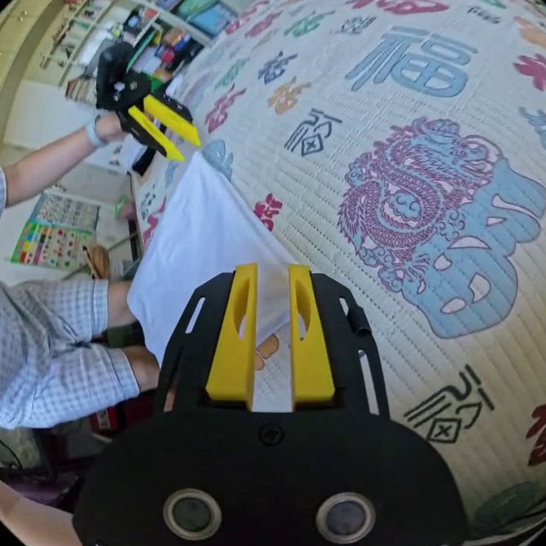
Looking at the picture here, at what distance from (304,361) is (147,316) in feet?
1.320

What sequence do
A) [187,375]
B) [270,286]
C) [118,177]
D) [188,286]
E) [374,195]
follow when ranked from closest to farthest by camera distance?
[187,375], [374,195], [270,286], [188,286], [118,177]

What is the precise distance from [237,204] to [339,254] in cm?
15.4

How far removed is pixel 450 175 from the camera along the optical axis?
12.8 centimetres

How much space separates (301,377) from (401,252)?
0.141 meters

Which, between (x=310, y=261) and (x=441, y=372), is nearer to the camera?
(x=441, y=372)

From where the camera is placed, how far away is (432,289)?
0.449 ft

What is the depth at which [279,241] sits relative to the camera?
0.229 m

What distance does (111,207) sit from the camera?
2.132m

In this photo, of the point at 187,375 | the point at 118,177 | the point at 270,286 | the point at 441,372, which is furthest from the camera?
the point at 118,177

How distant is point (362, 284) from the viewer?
6.77 inches

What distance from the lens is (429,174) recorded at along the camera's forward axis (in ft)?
0.455

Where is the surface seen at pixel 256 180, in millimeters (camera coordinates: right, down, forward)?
(-22, -120, 260)

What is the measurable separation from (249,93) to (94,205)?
2808mm

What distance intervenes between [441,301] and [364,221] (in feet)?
0.306

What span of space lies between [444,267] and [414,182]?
0.076 m

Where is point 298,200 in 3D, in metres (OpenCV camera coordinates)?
(0.028, -0.078, 0.218)

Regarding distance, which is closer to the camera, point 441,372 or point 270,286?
point 441,372

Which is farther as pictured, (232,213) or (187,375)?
(232,213)

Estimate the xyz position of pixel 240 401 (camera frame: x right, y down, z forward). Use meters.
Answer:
(-0.010, 0.040, 0.059)

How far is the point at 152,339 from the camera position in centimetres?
35.8

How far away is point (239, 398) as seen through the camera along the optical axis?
0.059 metres

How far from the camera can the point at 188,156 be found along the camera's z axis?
399 mm
